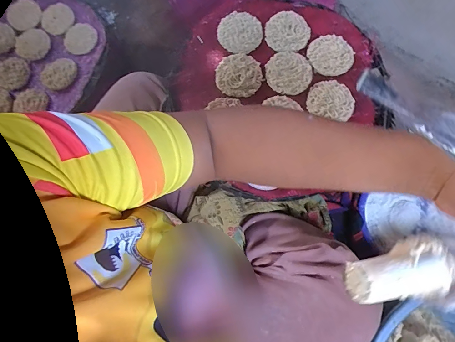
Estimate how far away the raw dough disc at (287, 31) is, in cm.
56.8
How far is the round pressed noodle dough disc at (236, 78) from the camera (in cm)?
54.7
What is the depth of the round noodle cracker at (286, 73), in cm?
55.0
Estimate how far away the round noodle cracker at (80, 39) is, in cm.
72.5
